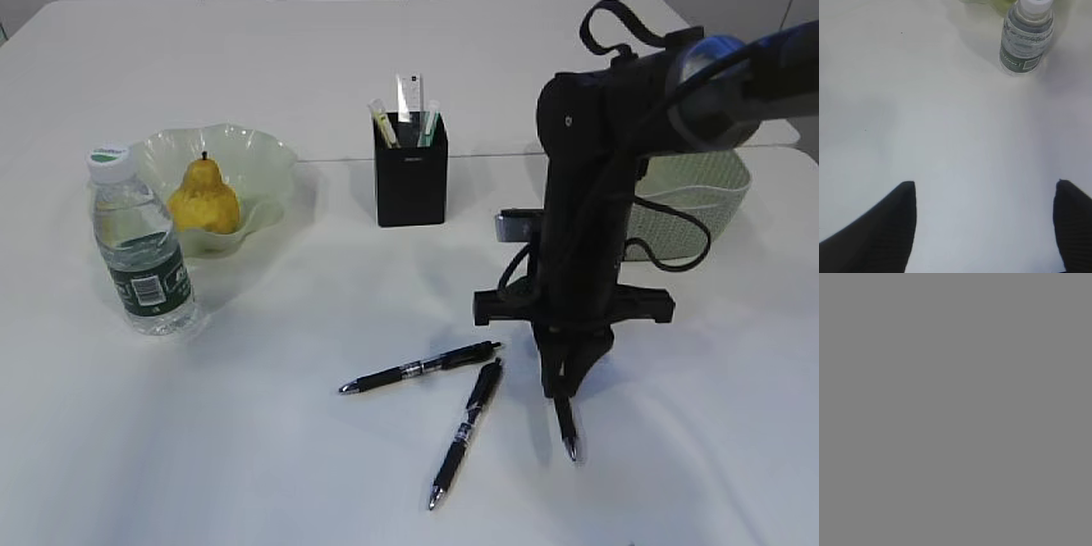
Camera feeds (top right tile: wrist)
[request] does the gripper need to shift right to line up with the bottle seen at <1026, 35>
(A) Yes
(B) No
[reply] A
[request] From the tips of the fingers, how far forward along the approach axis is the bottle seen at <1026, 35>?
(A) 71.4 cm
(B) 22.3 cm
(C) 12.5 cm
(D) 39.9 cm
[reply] B
